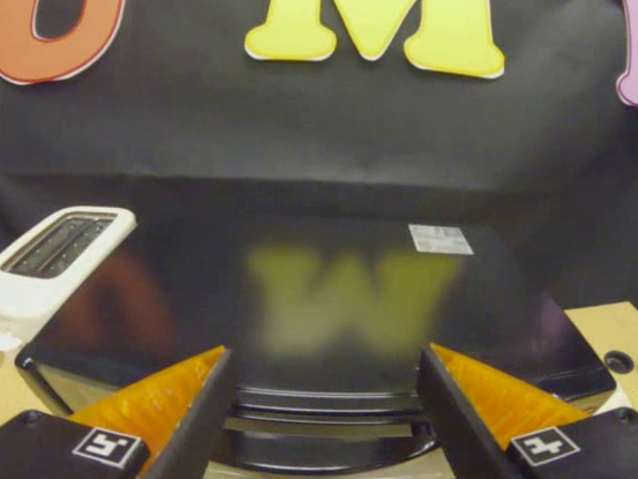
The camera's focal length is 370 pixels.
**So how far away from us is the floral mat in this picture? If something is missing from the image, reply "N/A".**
N/A

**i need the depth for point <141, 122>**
43.7cm

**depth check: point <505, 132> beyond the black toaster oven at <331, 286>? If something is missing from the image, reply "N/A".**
yes

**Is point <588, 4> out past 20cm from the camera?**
yes

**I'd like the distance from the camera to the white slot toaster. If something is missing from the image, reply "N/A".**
28.3cm

